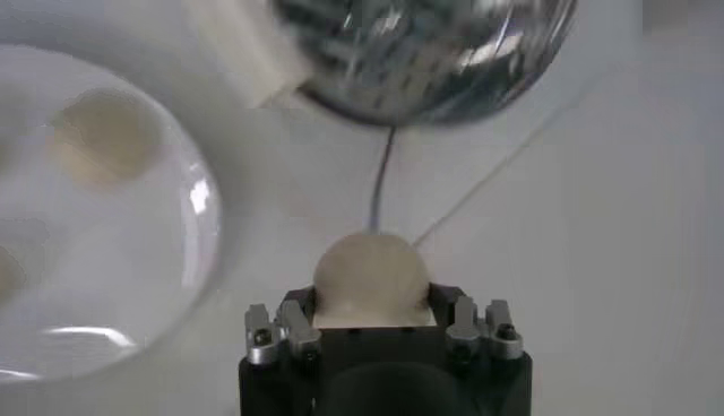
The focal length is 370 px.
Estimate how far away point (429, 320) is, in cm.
23.5
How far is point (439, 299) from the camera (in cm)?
22.4
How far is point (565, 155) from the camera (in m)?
0.683
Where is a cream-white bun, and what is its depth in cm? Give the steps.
Position in the image: (370, 276)
Edges: (313, 280), (430, 280)
Size in pixels = 430 − 313 = 117 px
Physical size ≈ 7.5 cm
Distance = focal length × physical size / size in pixels = 370 × 7.5 / 117 = 23.7 cm
